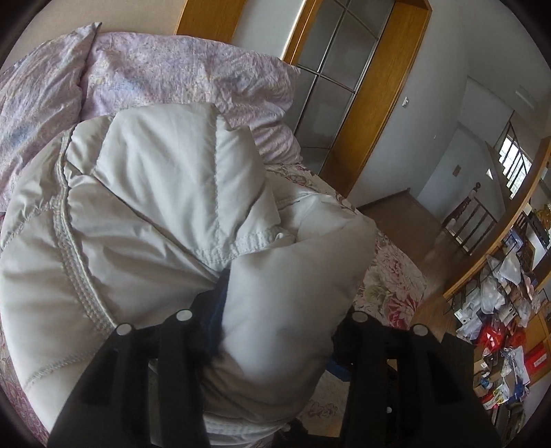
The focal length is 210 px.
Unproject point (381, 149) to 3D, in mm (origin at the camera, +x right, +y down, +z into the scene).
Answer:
(872, -612, 1493)

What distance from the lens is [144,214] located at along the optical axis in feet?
0.41

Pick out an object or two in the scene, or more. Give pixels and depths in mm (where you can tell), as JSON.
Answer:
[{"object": "wooden-framed door", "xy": [362, 103], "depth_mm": 1280}, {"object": "bulky white puffer jacket", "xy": [145, 221]}, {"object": "cluttered shelf", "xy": [499, 310]}]

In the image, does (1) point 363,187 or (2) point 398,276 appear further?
(1) point 363,187

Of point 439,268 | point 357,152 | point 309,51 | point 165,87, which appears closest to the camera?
point 165,87

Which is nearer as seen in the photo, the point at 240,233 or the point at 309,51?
the point at 240,233

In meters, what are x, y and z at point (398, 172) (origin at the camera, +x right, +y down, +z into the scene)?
(1.543, -0.651, 2.252)

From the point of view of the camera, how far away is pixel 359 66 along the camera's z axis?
43.47 inches

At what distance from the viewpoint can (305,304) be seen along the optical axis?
0.231 ft

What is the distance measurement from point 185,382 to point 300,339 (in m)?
0.04

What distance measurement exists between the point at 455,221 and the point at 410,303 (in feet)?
13.71

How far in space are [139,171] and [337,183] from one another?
1.70 metres

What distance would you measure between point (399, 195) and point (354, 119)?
8.440ft

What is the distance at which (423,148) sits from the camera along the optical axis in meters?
2.25

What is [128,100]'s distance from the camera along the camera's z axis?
0.28 metres

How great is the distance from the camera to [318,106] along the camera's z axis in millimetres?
1210

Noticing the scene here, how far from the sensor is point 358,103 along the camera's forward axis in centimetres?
129.7

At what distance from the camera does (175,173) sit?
0.390ft
